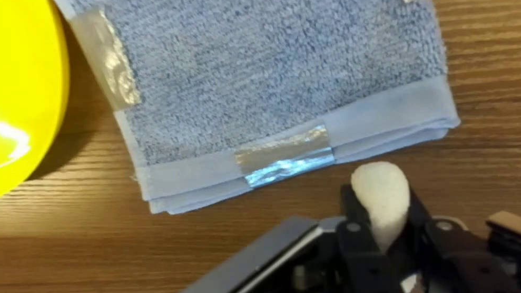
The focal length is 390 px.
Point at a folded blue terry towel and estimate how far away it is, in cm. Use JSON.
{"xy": [266, 66], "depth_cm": 18.9}
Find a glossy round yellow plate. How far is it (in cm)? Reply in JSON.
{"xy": [15, 61], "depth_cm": 21.5}
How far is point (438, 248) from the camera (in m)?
0.115
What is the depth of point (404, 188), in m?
0.154
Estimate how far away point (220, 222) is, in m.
0.239
